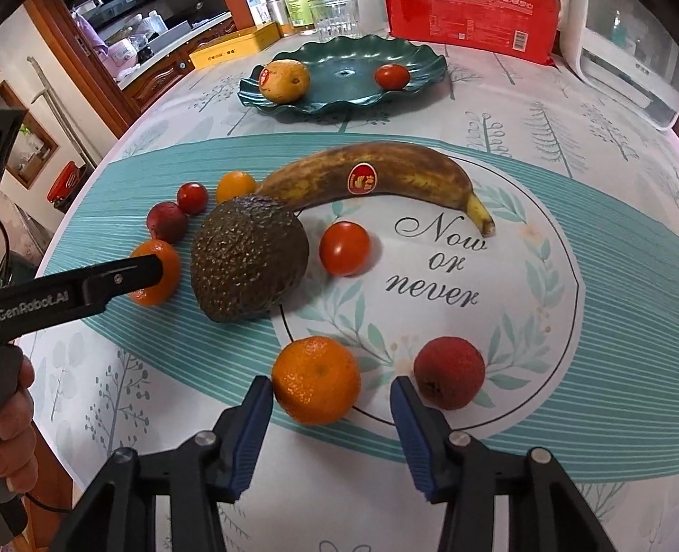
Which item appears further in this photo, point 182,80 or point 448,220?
point 182,80

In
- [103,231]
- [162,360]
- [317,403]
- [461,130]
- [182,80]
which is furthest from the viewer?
[182,80]

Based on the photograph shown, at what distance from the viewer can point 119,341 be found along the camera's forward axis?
0.574ft

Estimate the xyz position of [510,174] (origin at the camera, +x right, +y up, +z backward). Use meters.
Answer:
(0.133, 0.082, -0.189)

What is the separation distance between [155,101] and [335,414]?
159.7 centimetres

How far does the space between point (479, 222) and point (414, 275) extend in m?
0.055

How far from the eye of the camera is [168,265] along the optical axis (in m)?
0.168

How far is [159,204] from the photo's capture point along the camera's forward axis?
19.0 cm

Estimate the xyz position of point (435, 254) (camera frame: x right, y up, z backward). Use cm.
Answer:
(5.7, 1.3, -16.5)

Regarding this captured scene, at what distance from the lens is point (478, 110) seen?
234 mm

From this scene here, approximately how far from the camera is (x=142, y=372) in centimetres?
16.0

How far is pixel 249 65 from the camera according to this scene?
0.396m

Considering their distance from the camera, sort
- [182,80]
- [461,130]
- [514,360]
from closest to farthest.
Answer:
[514,360], [461,130], [182,80]

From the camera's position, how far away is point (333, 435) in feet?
0.420

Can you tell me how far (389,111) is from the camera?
0.245 m

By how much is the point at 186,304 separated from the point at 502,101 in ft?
1.190

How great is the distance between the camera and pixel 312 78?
296 mm

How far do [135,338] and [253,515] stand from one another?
150 mm

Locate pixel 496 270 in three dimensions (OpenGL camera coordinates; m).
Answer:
(0.094, 0.005, -0.155)

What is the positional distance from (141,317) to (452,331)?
0.214m

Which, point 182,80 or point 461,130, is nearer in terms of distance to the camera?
point 461,130

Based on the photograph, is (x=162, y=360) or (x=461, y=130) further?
(x=461, y=130)

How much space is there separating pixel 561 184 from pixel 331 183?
0.617 feet
